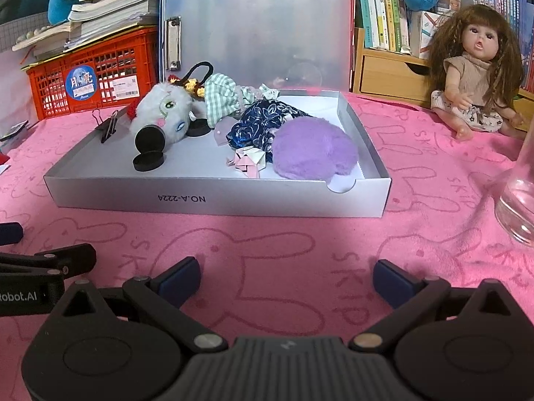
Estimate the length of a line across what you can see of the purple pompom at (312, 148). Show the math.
True size ≈ 7.5 cm
Edges: (271, 145), (357, 152)
Size in the image = sqrt((357 - 271)^2 + (152 - 145)^2) = 86 px
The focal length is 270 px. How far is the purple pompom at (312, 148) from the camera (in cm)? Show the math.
Depth = focal length * true size / size in the image = 270 * 7.5 / 86 = 23.5 cm
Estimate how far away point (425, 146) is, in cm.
30.7
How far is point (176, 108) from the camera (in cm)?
27.6
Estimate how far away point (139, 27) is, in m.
0.349
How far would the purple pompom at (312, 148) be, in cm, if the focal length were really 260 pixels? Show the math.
Depth = focal length * true size / size in the image = 260 * 7.5 / 86 = 22.7 cm
